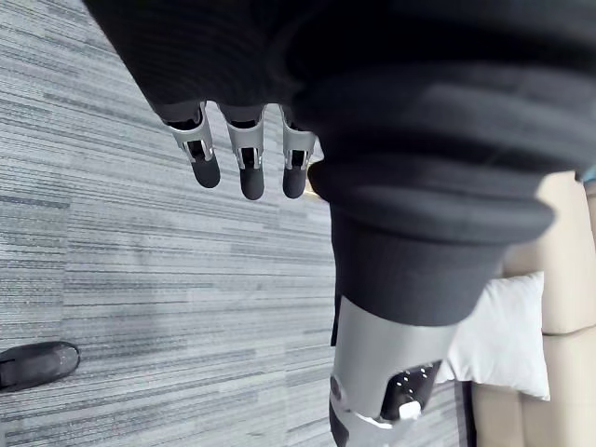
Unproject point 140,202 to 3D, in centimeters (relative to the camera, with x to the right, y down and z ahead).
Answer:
(-32.7, -5.8, 56.2)

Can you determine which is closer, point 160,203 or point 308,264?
point 160,203

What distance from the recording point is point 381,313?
0.072m

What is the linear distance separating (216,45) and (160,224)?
58.1 cm

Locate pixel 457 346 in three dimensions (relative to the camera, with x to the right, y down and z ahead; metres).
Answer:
(0.553, 0.418, 1.026)

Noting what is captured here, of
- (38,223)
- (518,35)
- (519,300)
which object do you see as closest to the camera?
(518,35)

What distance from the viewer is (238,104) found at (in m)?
0.085

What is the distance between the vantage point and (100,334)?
505mm

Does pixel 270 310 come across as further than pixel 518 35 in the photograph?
Yes

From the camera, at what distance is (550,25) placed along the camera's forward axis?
1.58 inches

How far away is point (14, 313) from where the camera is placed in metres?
0.448

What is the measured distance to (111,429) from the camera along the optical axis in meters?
0.499

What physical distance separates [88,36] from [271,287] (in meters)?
0.637

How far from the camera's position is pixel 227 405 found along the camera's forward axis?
24.02 inches

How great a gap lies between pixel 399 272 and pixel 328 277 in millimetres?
749

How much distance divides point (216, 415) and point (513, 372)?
989 mm

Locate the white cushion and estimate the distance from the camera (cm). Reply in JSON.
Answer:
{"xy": [499, 341], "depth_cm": 97.2}

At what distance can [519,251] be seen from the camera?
3.567ft
